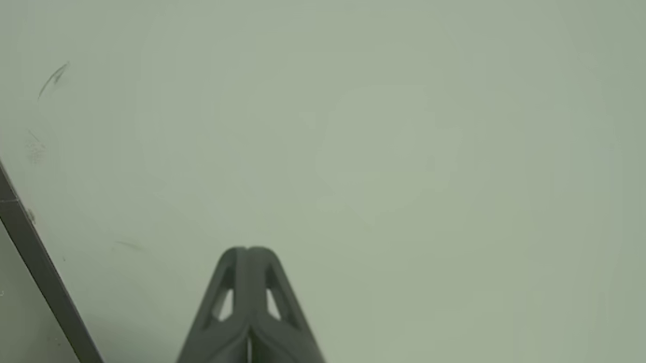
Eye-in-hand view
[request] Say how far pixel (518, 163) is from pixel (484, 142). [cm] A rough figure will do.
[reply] That's roughly 5 centimeters.
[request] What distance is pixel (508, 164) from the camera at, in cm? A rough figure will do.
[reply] About 57 centimeters.
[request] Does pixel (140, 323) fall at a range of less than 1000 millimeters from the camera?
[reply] Yep
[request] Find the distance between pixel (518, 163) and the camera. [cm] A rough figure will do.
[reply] It's 57 centimeters away.
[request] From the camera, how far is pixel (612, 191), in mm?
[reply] Its depth is about 587 millimeters.
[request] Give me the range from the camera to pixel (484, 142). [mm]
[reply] Maybe 557 millimeters.
